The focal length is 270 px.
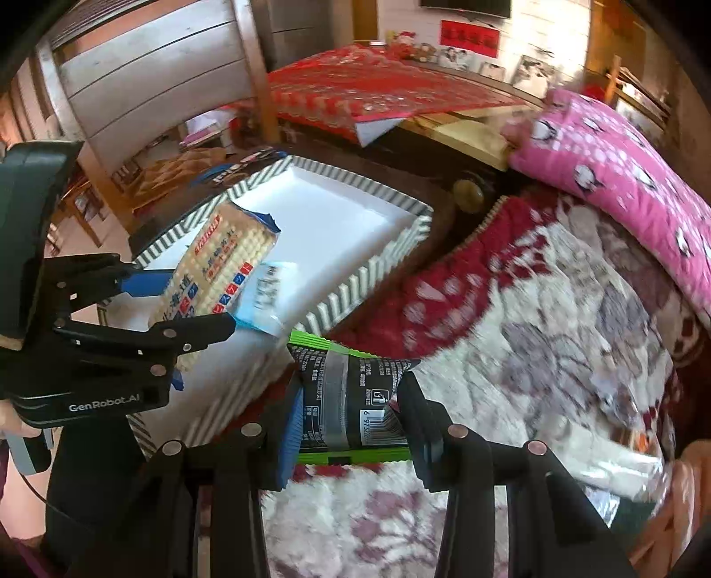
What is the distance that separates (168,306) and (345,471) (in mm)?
169

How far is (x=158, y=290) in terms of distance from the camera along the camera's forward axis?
0.519ft

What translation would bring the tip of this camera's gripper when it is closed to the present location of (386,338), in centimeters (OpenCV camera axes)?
(3.0, -0.8, 10.7)

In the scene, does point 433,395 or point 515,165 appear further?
point 515,165

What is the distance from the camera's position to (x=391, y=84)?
2.227 ft

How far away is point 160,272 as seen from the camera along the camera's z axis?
0.16m

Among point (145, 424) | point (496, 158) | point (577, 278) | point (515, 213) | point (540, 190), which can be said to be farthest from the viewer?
point (496, 158)

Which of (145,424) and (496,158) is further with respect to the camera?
(496,158)

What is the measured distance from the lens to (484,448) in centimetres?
6.3

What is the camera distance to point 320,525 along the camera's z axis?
14.7cm

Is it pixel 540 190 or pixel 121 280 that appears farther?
pixel 540 190

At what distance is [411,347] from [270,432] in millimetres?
168

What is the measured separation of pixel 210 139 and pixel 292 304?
147.7 cm

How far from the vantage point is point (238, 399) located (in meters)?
0.17

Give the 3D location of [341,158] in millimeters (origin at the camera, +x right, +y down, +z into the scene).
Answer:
(-16, -236, 392)

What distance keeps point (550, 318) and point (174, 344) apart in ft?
1.02

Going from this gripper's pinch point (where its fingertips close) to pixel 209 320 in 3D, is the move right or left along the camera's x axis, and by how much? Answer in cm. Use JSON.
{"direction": "left", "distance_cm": 8.0}

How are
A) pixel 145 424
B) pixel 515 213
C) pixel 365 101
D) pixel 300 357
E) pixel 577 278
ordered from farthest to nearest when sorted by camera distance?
pixel 365 101 > pixel 515 213 > pixel 577 278 > pixel 145 424 > pixel 300 357

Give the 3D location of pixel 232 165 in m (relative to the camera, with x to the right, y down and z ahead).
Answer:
(-0.211, -0.248, 0.404)

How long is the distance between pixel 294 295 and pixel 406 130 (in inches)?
18.73

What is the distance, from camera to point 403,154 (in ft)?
1.86

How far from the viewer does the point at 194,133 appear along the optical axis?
3.967 feet

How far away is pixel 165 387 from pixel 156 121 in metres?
0.45

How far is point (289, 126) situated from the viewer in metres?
0.84

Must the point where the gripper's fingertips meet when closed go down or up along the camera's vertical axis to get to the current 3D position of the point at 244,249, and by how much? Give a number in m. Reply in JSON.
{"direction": "up", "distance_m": 0.067}

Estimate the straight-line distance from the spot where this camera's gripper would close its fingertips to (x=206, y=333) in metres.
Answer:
0.08

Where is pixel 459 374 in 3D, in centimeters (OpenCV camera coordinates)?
(8.6, 5.5, 20.2)
